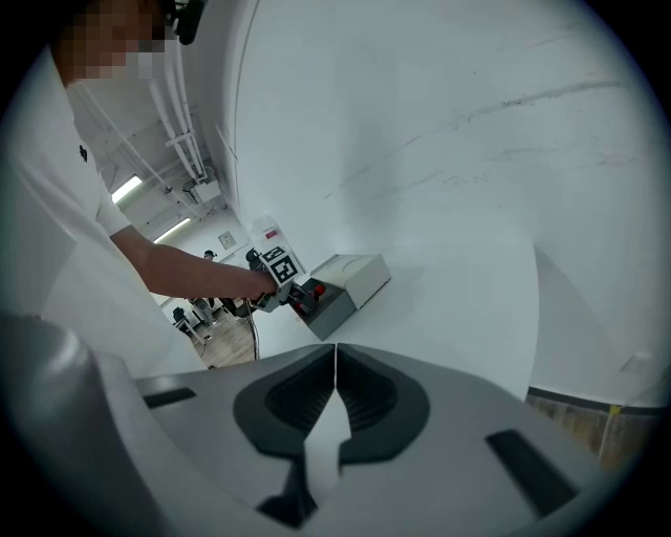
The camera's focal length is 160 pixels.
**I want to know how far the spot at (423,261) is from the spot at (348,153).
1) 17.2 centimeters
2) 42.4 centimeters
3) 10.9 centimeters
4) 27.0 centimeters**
2) 42.4 centimeters

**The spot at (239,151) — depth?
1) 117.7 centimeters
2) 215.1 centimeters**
1) 117.7 centimeters

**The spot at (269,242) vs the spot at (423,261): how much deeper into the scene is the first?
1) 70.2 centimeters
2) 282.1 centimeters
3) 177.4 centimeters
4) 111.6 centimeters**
4) 111.6 centimeters

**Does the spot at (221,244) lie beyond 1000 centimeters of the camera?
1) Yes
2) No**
2) No

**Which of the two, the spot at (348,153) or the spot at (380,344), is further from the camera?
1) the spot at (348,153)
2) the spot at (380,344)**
1) the spot at (348,153)

